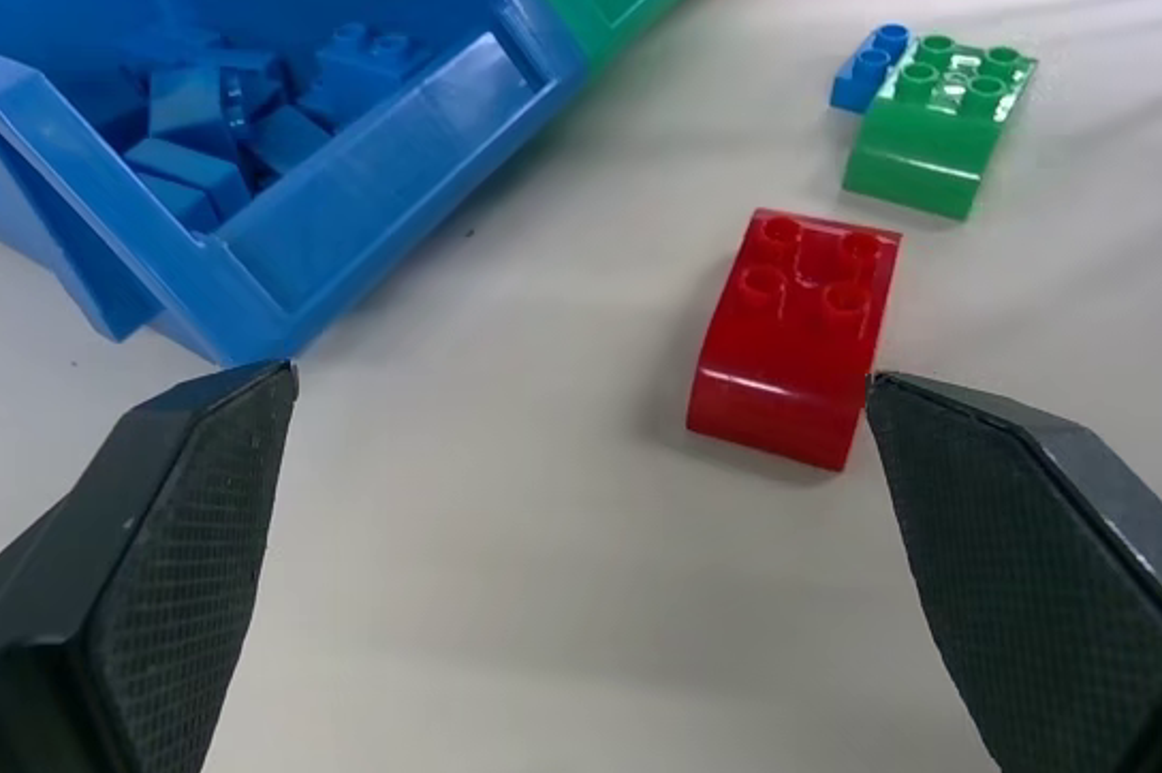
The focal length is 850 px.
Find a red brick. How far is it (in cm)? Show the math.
Pixel: (795, 332)
Edges: (714, 313), (873, 355)
Apparent size = √((873 - 714)² + (355 - 313)²) = 164 px
True size ≈ 3.1 cm
Distance = focal length · true size / apparent size = 850 · 3.1 / 164 = 16.1 cm
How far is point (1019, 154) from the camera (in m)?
0.231
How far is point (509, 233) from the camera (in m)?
0.228
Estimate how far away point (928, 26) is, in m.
0.276
